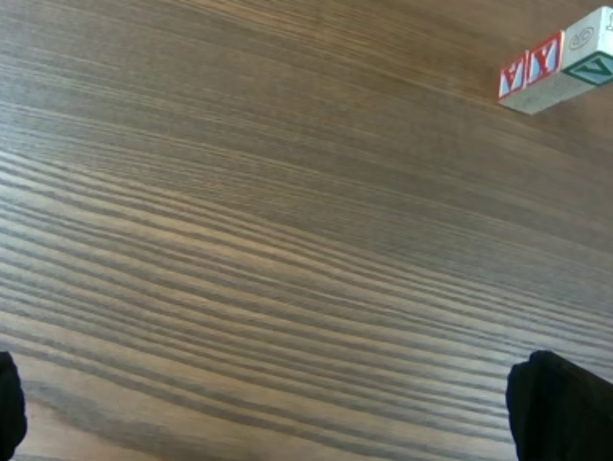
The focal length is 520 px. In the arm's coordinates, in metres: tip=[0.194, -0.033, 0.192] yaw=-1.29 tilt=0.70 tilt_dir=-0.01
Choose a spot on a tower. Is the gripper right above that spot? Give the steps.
Tower: pixel (573, 61)
Spot straight below the gripper: (183, 329)
Error right in the image ≈ 0.215 m
Error up in the image ≈ 0.157 m
Image right, in the arm's axes = (cos(yaw), sin(yaw)) = (cos(-1.29), sin(-1.29)) = (0.277, -0.961)
Image up, in the arm's axes = (-sin(yaw), cos(yaw)) = (0.961, 0.277)
Move = error right * image right + error up * image up = 0.215 * (0.277, -0.961) + 0.157 * (0.961, 0.277) = (0.210, -0.163) m
Target = tip + move = (0.194, -0.033) + (0.210, -0.163) = (0.404, -0.196) m
Distance to move = sqrt(0.210^2 + (-0.163)^2) = 0.266 m
Lined up (within 0.02 m)? 0.266 >= 0.02, so no
